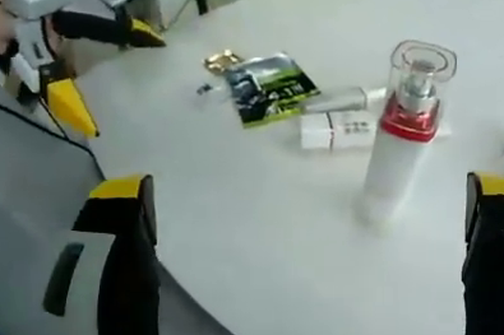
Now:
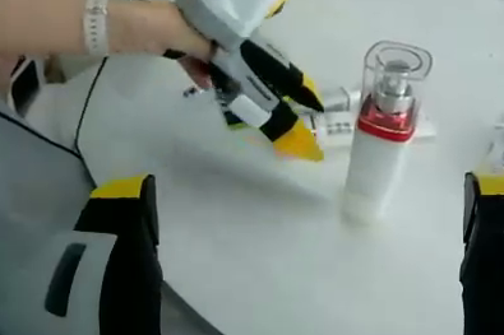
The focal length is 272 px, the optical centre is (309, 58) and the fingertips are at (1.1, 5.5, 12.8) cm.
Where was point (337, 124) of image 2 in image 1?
[354, 123]
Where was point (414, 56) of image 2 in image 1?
[439, 56]
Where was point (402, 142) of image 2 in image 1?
[424, 142]
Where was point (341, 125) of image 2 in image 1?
[358, 124]
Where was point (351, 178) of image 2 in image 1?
[370, 178]
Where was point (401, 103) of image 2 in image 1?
[425, 103]
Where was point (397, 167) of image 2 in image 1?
[418, 167]
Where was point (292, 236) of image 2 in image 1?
[306, 234]
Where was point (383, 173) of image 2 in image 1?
[403, 173]
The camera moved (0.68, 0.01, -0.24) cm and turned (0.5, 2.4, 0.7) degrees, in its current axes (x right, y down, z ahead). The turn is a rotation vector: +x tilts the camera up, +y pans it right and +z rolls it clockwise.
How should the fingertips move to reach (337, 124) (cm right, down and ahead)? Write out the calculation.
Same point in image 1: (354, 123)
Lens distortion: small
Without the rotation = (354, 123) rotated by (-0.5, -2.4, -0.7) degrees = (343, 125)
Disparity in x = 343 − 337 = 6 px, too small to triangulate
Estimated depth ≈ 29.9 cm
Right of the camera ≈ 3.2 cm
Down from the camera ≈ 7.4 cm
Offset = (right, down, depth) − fingertips = (3.2, 7.4, 29.9) − (1.1, 5.5, 12.8) = (2.1, 1.9, 17.1) cm
If I closed now, would that point be between the fingertips? no
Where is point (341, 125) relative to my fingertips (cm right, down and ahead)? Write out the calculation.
Same point in image 1: (358, 124)
Lens distortion: small
Without the rotation = (358, 124) rotated by (-0.5, -2.4, -0.7) degrees = (347, 126)
Disparity in x = 347 − 341 = 6 px, too small to triangulate
Estimated depth ≈ 29.6 cm
Right of the camera ≈ 3.6 cm
Down from the camera ≈ 7.5 cm
Offset = (right, down, depth) − fingertips = (3.6, 7.5, 29.6) − (1.1, 5.5, 12.8) = (2.5, 2.0, 16.8) cm
If I closed now, would that point be between the fingertips? no
